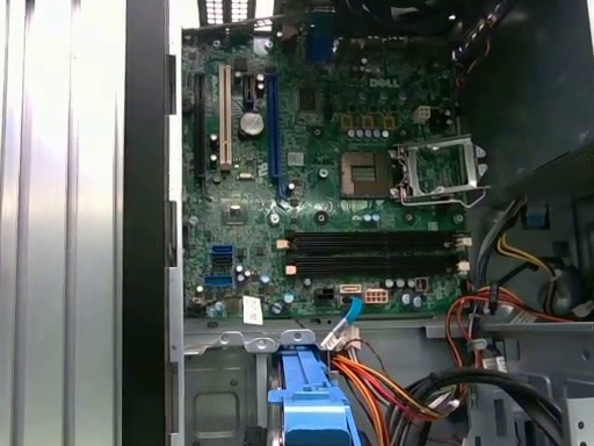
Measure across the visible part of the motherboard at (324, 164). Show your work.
Actual size ≈ 23.0 cm
Opposite edges: (324, 46), (326, 314)
Apparent size = √((326 - 324)² + (314 - 46)²) = 268 px
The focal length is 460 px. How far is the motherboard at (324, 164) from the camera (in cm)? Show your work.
Distance = focal length · actual size / apparent size = 460 · 23.0 / 268 = 39.5 cm
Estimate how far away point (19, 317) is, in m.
0.373
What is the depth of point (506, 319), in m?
0.345
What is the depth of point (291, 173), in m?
0.386
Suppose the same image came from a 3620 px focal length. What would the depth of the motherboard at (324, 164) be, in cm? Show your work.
Distance = focal length · actual size / apparent size = 3620 · 23.0 / 268 = 310.7 cm
